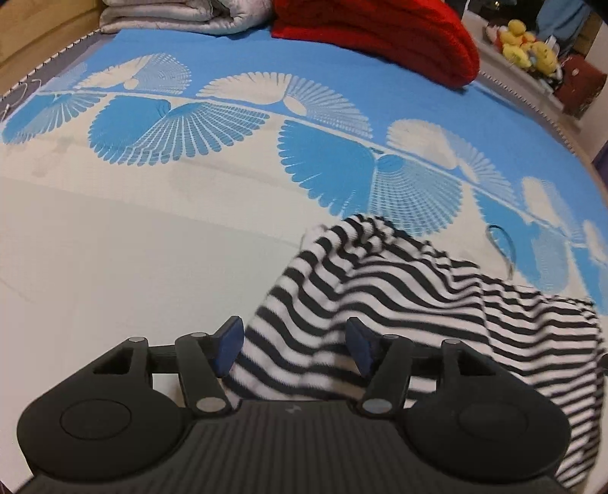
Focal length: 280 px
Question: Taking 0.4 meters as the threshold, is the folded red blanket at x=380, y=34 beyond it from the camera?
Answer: yes

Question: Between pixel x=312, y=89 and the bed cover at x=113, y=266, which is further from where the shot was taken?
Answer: pixel x=312, y=89

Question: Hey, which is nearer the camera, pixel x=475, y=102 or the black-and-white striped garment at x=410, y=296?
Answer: the black-and-white striped garment at x=410, y=296

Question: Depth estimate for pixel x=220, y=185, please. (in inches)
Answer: approximately 10.8 inches

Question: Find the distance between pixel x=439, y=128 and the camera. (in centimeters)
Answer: approximately 44.0 centimeters

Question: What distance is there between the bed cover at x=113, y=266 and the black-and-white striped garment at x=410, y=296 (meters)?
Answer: approximately 0.247 meters

